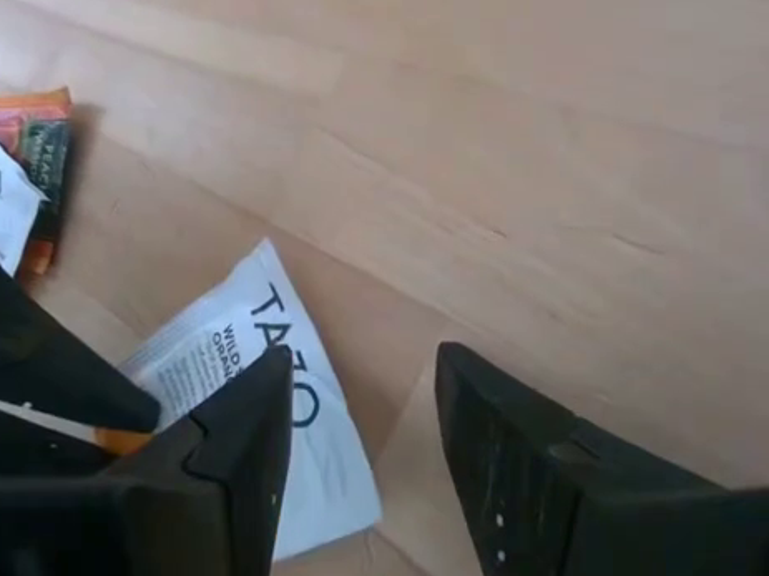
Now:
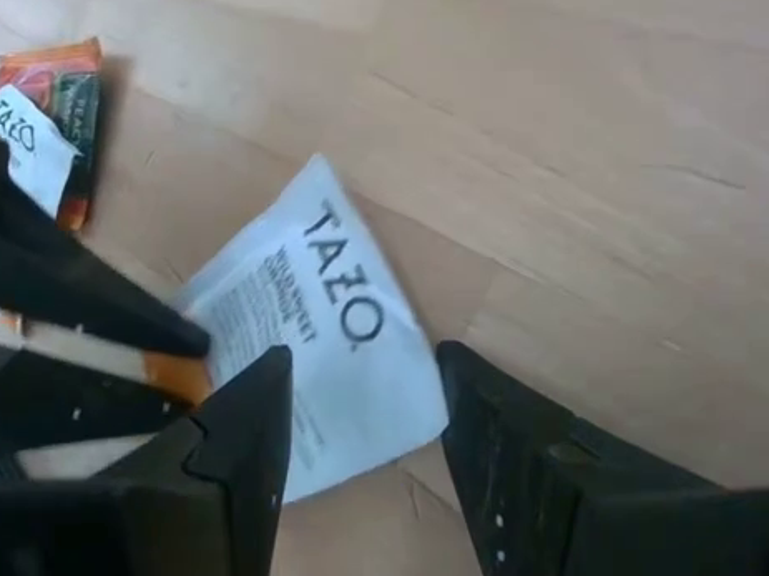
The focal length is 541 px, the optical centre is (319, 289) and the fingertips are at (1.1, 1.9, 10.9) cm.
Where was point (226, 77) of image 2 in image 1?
[191, 131]
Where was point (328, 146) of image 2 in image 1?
[286, 203]
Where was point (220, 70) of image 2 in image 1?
[186, 125]
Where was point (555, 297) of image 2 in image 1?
[497, 352]
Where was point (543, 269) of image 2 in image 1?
[487, 324]
